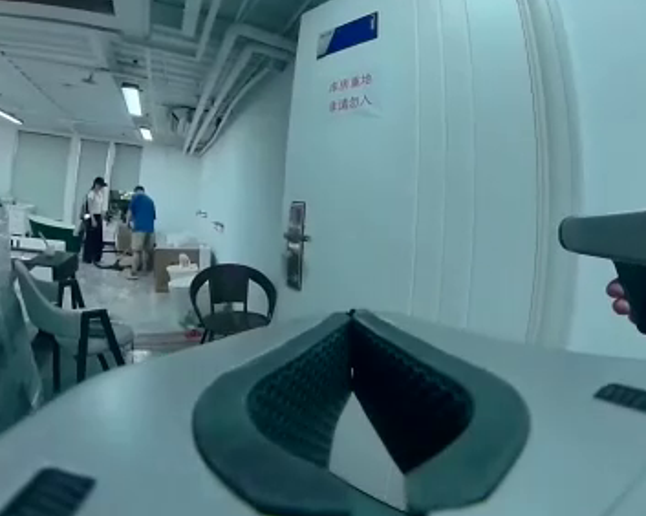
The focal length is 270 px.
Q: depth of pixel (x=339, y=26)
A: around 82 cm
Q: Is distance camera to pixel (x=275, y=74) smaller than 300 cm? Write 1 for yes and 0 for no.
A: 1
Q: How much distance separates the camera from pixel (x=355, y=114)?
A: around 84 cm
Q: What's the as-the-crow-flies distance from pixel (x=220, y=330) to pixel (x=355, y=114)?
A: around 143 cm
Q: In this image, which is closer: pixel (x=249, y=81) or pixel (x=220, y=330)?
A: pixel (x=220, y=330)
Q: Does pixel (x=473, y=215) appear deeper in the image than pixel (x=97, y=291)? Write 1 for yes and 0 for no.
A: 0
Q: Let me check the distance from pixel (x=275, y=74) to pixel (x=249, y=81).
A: around 31 cm
